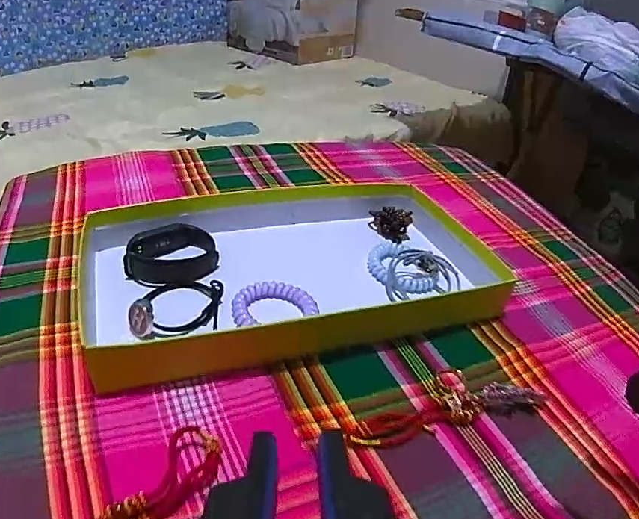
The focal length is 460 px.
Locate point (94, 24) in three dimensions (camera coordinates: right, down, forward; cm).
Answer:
(-70.1, -79.1, 122.1)

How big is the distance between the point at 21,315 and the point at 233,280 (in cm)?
14.7

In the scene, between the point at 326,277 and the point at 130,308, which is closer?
the point at 130,308

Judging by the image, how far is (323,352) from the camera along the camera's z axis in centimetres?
26.2

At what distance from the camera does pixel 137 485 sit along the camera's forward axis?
176 millimetres

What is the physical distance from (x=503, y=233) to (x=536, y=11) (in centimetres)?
66.3

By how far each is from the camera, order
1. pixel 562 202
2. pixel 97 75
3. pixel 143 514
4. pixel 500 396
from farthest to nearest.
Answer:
pixel 562 202 > pixel 97 75 > pixel 500 396 > pixel 143 514

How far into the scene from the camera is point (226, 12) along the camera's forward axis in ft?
5.14

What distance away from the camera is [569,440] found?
0.749 ft

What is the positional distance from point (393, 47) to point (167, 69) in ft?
2.60

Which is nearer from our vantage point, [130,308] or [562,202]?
[130,308]

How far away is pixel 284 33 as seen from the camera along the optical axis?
1439 millimetres

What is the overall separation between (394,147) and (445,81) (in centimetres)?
102.8

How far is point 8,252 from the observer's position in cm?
30.2

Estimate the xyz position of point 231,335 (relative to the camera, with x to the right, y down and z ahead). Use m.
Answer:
(-0.044, 0.038, 0.225)

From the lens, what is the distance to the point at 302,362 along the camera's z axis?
256 millimetres

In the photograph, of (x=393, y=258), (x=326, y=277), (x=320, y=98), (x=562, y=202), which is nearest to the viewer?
(x=326, y=277)

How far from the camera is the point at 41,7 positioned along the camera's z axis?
105.3 centimetres

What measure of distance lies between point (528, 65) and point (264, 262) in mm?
617

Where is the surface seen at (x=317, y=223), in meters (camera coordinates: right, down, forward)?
(-0.002, -0.030, 0.390)

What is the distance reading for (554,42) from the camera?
0.78 metres

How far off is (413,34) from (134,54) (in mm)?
942

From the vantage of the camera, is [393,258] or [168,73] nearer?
[393,258]
